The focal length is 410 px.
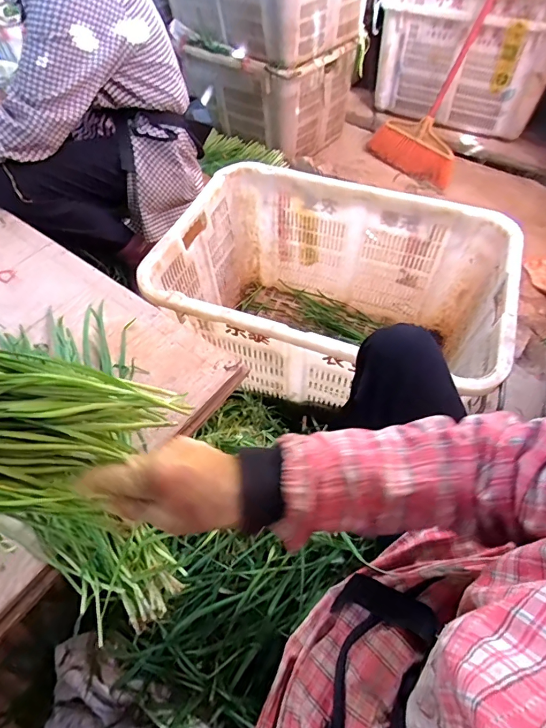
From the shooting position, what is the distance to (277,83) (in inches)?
51.22

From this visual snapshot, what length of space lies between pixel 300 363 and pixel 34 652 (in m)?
0.701

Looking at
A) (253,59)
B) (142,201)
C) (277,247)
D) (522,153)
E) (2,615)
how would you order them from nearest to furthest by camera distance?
(2,615) → (142,201) → (277,247) → (253,59) → (522,153)

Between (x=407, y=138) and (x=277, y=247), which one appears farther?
(x=407, y=138)

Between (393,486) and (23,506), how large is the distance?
0.289m

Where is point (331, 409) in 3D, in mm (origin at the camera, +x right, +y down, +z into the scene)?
(120, 94, 860)

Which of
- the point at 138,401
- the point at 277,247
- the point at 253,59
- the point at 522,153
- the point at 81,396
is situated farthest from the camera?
the point at 522,153

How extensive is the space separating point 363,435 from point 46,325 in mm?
536

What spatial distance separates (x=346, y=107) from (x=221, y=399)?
1484mm

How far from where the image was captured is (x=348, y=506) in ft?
1.095

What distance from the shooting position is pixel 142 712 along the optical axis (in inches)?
22.18

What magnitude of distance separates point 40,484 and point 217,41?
59.93 inches

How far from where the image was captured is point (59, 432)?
32.8cm

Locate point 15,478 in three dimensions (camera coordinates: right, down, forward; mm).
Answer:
(-193, 86, 311)

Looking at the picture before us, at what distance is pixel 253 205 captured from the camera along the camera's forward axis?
103.6 centimetres

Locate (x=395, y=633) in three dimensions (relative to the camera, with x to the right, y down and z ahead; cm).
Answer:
(10.2, 22.4, 34.6)

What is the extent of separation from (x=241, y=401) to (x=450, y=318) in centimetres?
57.3

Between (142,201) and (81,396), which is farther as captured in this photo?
(142,201)

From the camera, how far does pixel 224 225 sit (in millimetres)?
1011

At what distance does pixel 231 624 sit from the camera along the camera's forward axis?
56.0cm

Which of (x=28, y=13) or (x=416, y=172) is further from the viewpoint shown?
(x=416, y=172)

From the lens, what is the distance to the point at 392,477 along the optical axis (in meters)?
0.333

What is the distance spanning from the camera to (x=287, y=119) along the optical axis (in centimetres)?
140.3
